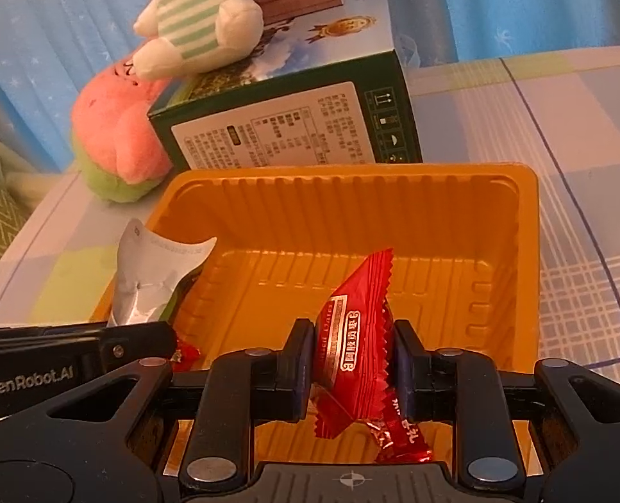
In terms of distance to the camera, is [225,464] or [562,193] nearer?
[225,464]

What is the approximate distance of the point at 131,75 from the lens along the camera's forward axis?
470 millimetres

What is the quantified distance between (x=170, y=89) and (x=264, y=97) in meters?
0.096

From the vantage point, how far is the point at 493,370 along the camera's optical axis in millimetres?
86

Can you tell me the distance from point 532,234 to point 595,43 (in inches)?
17.61

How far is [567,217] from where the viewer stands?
1.046ft

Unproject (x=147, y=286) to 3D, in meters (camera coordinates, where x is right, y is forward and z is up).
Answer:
(-0.080, 0.227, -0.018)

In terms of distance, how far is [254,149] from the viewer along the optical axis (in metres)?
0.373

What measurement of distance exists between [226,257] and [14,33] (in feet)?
3.329

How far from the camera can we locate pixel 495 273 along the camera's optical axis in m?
0.290

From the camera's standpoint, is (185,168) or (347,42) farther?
(185,168)

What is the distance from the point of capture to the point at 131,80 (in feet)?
1.534

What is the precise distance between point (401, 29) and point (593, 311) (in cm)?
41.7

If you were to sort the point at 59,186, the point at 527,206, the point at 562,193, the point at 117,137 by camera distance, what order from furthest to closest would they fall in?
the point at 59,186 → the point at 117,137 → the point at 562,193 → the point at 527,206

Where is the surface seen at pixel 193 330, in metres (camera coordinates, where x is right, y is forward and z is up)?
(-0.089, 0.355, -0.061)

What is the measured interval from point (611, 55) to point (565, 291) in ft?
1.173

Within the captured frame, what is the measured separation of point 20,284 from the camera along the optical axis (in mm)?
486

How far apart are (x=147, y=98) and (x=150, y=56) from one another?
131mm

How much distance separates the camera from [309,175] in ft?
1.066

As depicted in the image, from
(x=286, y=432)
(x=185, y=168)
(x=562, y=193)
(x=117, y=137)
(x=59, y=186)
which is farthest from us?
(x=59, y=186)

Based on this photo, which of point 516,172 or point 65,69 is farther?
point 65,69

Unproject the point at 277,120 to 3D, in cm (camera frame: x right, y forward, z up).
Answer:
(-2.5, 35.3, 9.8)

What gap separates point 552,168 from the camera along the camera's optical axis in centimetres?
35.6
